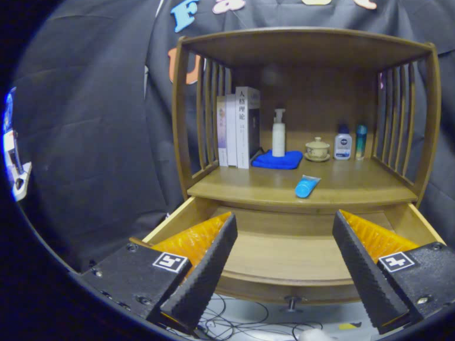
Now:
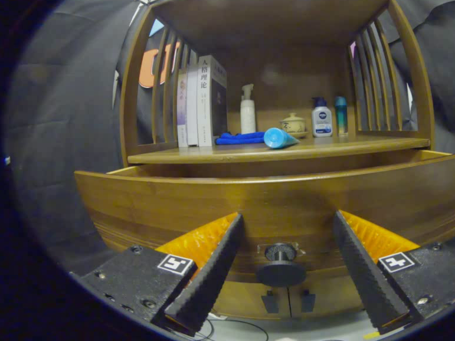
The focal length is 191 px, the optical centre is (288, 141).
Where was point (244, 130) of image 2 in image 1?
[274, 150]
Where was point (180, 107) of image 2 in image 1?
[220, 133]
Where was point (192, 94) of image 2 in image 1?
[231, 122]
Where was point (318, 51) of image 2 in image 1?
[348, 75]
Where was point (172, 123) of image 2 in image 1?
[214, 145]
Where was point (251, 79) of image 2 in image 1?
[282, 101]
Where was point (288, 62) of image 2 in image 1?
[319, 85]
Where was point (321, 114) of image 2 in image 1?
[343, 141]
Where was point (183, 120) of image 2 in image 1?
[224, 144]
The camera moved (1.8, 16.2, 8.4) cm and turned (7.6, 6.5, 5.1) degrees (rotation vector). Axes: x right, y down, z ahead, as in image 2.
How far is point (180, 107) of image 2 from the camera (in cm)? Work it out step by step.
In image 1: (220, 133)
Lens distortion: too large to triangulate
Depth ≈ 42.1 cm
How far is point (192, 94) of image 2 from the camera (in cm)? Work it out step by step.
In image 1: (231, 122)
Lens distortion: too large to triangulate
Depth ≈ 42.1 cm
